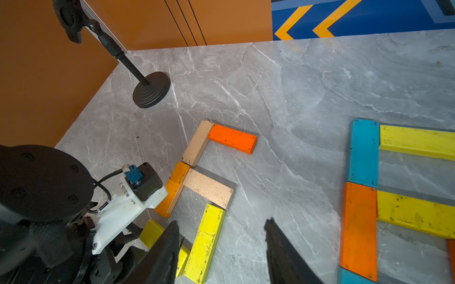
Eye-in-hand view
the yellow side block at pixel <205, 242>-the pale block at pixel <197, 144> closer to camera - the yellow side block
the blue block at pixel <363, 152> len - 8.9 centimeters
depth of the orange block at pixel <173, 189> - 27.7 centimeters
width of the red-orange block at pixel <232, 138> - 3.2 centimeters
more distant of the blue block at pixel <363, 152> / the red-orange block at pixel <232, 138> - the red-orange block
